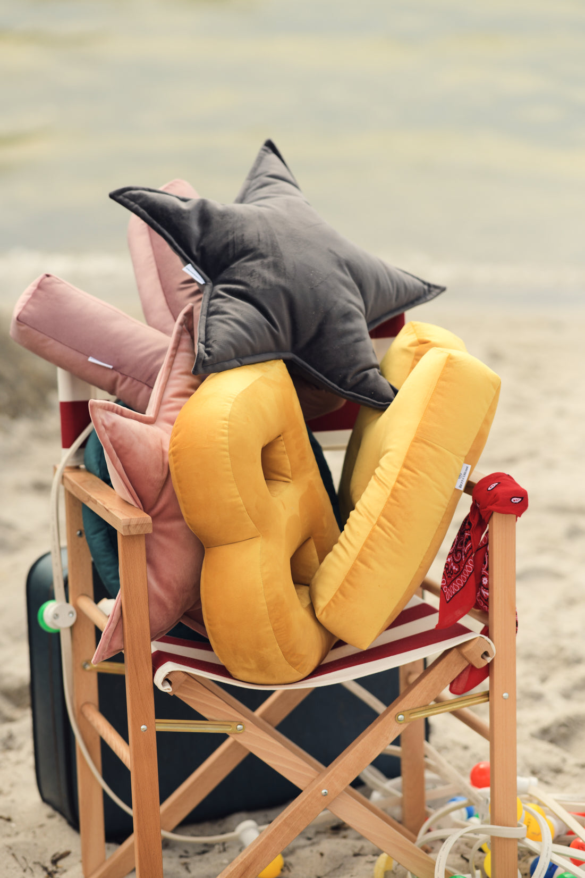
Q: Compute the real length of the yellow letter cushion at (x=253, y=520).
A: approximately 0.36 m
